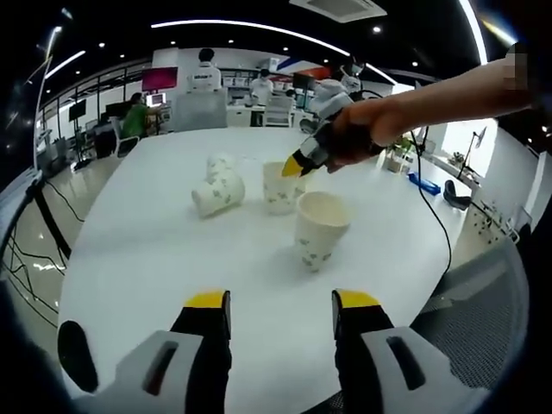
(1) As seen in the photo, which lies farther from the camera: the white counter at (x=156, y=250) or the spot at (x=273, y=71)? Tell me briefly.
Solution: The spot at (x=273, y=71), I'd say.
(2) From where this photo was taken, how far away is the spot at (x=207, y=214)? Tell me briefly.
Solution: Around 317 millimetres.
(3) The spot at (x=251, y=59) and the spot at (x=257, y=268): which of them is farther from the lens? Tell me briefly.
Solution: The spot at (x=251, y=59), it's more distant.
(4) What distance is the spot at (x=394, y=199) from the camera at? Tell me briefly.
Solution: 492 millimetres from the camera.
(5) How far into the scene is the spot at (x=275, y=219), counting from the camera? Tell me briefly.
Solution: It's 348 millimetres away.
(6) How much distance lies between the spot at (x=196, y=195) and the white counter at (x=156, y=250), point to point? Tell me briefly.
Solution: Roughly 121 millimetres in a straight line.
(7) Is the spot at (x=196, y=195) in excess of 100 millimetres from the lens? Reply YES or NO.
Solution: YES
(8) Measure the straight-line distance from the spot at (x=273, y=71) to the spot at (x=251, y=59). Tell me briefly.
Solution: About 601 millimetres, straight-line.
